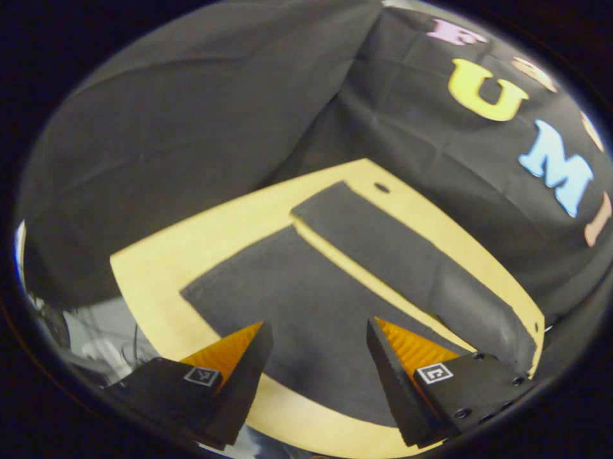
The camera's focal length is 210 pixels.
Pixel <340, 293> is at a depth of 29.5 centimeters.
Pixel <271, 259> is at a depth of 31.3 centimeters.
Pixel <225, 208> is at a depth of 37.3 centimeters.
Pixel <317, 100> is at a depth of 93.8 centimeters.
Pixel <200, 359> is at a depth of 7.6 centimeters.
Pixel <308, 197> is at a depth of 47.2 centimeters.
